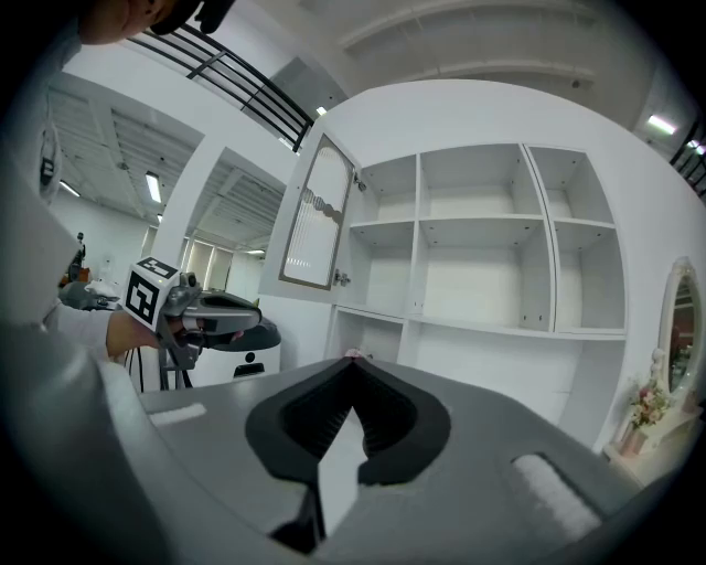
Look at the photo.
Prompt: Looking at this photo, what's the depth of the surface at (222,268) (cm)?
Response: It's about 483.1cm away.

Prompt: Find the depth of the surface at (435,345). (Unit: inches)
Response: Its depth is about 24.3in.

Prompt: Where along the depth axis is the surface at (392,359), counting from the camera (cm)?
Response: Depth: 69.1cm.

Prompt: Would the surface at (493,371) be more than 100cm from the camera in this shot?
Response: no

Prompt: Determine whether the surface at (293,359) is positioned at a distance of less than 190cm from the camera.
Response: yes

